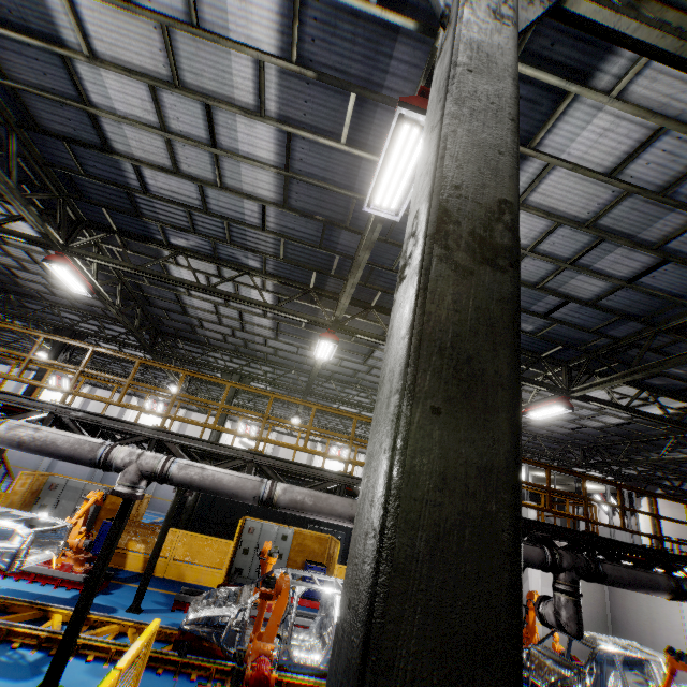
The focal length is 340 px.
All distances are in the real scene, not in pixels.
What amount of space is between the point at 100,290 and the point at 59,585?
28.1 feet

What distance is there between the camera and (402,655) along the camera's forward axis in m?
0.86

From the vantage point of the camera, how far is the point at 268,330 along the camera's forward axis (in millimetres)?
13625

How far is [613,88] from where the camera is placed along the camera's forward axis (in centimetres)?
450

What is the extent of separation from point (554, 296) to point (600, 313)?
1369mm

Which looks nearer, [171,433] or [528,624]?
[171,433]

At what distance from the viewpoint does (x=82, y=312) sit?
52.9ft

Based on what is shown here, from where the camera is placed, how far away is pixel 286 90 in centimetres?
542

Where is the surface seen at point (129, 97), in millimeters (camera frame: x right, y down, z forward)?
(-3787, -4356, 6074)

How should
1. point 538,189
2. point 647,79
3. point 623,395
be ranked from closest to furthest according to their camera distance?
point 647,79 < point 538,189 < point 623,395

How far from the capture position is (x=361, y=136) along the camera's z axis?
5.84m

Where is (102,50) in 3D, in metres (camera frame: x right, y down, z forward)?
(-3.83, -4.65, 5.46)

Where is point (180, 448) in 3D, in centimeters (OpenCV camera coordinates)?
(-416, 268, 880)

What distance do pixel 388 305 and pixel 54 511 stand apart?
14.9m

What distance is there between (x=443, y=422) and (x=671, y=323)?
33.7 ft

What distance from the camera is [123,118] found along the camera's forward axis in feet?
21.1

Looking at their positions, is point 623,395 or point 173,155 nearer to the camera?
point 173,155

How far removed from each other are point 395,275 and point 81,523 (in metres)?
11.3

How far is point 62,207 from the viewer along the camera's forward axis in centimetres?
884

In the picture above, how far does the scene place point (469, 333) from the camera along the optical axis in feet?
4.16

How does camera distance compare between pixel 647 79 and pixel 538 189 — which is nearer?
pixel 647 79

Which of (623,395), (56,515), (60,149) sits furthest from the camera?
(56,515)

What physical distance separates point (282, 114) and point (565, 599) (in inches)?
419
